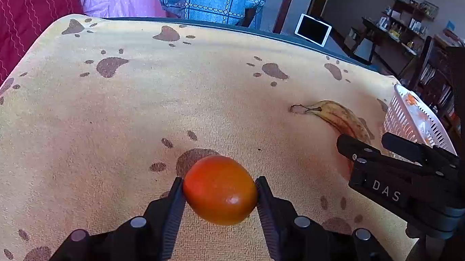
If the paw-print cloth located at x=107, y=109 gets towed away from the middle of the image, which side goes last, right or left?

right

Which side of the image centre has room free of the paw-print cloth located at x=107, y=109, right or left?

right

